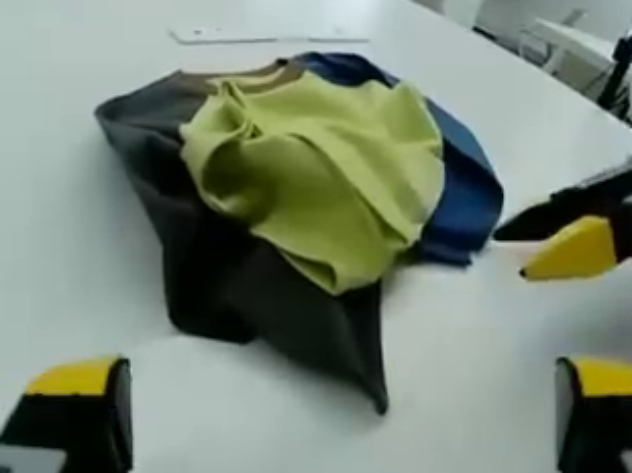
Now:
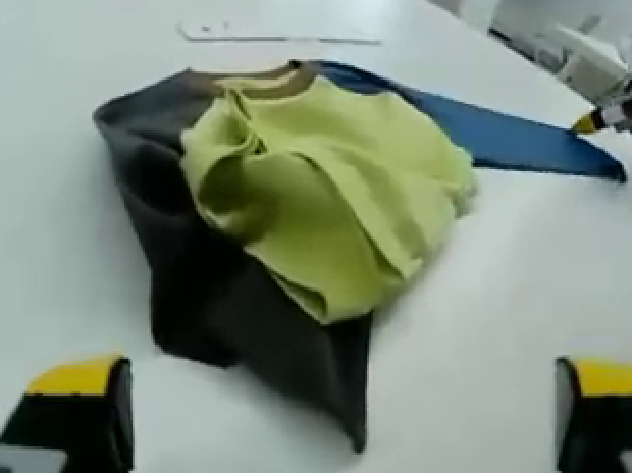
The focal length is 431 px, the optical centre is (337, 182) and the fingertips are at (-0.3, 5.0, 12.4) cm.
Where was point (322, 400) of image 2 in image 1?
[341, 367]
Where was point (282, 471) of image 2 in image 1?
[302, 443]
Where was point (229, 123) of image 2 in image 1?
[224, 112]
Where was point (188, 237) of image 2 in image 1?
[198, 219]
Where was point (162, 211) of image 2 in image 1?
[170, 195]
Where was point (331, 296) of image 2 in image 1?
[339, 267]
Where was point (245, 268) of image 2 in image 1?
[254, 247]
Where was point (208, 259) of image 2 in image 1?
[217, 242]
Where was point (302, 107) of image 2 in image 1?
[294, 95]
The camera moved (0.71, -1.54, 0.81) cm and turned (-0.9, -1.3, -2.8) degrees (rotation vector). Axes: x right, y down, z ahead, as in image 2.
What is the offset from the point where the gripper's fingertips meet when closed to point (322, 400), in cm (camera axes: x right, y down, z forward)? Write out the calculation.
Same point in image 1: (341, 367)
Lens distortion: too large to triangulate
Depth ~ 17.7 cm
Right of the camera ~ -0.7 cm
Down from the camera ~ 9.9 cm
From the fingertips = (right, down, depth) - fingertips = (-0.7, 9.9, 17.7) - (-0.3, 5.0, 12.4) = (-0.4, 4.9, 5.3) cm
Between the fingers? no
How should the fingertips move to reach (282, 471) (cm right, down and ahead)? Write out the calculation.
Same point in image 1: (302, 443)
Lens distortion: too large to triangulate
Depth ~ 14.6 cm
Right of the camera ~ -2.3 cm
Down from the camera ~ 11.8 cm
From the fingertips = (right, down, depth) - fingertips = (-2.3, 11.8, 14.6) - (-0.3, 5.0, 12.4) = (-2.0, 6.8, 2.2) cm
Between the fingers? no
